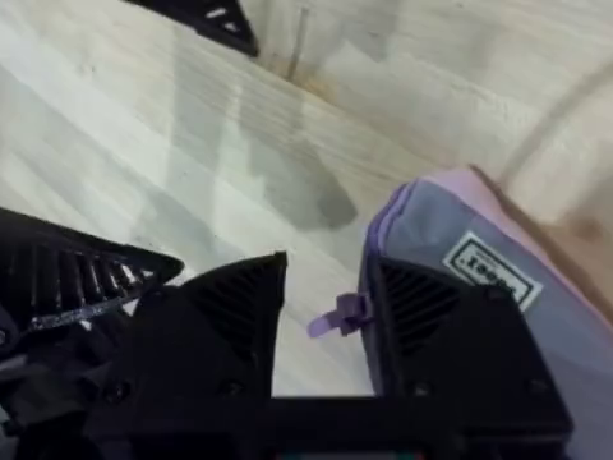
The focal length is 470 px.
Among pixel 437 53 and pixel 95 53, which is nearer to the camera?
pixel 437 53

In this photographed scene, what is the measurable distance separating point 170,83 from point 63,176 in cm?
20.7

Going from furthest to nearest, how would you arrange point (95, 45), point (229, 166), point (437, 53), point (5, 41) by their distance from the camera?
point (5, 41) → point (95, 45) → point (229, 166) → point (437, 53)

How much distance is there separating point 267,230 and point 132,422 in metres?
0.250

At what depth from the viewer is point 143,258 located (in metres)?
0.198

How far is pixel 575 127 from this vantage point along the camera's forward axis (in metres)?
0.217

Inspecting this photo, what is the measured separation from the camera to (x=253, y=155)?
13.39 inches

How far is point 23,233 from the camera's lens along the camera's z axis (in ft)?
0.578

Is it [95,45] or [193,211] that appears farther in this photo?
[95,45]

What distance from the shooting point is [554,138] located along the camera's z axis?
22.3 cm

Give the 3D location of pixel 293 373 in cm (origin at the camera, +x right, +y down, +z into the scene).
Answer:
(-1.0, 11.1, 36.3)

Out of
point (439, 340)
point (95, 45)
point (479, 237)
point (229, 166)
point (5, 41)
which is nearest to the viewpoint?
point (439, 340)

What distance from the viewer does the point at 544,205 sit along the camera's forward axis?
0.762 ft

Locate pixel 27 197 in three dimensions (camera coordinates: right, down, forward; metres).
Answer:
(-0.328, -0.039, 0.560)

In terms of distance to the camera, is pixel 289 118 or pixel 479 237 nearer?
pixel 479 237

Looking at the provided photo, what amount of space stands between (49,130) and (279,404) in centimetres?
50.0

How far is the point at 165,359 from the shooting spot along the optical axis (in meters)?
0.121

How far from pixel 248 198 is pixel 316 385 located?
0.149m

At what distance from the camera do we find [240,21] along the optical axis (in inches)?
7.31

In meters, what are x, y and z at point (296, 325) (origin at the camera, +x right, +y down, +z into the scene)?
(-0.007, 0.071, 0.351)

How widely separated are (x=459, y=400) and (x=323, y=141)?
0.722 feet

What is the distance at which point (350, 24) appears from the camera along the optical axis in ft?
0.897
